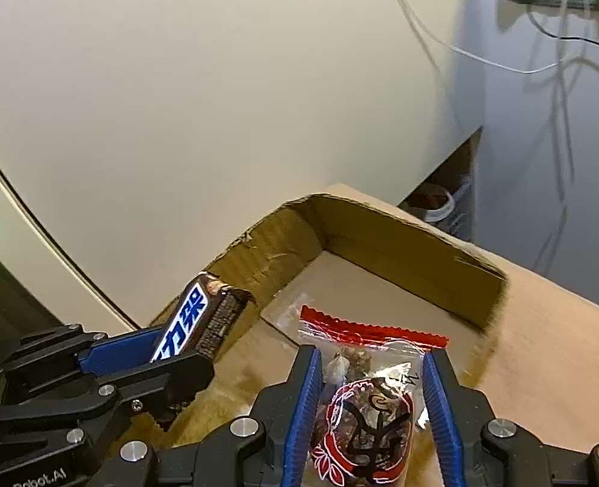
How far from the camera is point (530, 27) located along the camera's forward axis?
0.397 metres

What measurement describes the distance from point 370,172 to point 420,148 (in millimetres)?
106

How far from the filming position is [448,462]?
66 mm

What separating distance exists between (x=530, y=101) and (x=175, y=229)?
0.544 m

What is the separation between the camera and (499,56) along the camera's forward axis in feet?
1.549

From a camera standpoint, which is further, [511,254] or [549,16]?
[511,254]

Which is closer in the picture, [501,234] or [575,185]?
[575,185]

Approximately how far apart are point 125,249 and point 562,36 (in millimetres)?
584

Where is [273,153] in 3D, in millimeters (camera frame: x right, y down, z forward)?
(-26, -84, 343)

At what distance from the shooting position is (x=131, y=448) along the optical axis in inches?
2.67

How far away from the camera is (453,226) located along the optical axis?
69.4 centimetres

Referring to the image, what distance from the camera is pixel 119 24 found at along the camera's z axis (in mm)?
207

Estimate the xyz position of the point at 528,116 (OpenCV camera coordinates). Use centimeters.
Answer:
(36.5, -21.7, 49.8)

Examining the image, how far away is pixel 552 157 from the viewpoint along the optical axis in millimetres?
505

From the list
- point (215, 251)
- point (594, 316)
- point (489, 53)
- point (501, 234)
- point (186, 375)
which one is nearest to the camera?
point (186, 375)

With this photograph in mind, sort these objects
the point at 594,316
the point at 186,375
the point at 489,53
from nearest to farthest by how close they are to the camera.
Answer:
the point at 186,375, the point at 594,316, the point at 489,53

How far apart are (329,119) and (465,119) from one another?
0.302 m

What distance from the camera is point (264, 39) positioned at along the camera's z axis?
28.5 centimetres

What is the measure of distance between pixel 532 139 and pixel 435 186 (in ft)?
0.670

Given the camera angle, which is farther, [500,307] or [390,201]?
[390,201]

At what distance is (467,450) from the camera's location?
0.204 ft

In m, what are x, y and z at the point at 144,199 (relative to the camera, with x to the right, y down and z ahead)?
(-0.125, -0.036, 0.276)

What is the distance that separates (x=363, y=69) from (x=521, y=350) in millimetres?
319
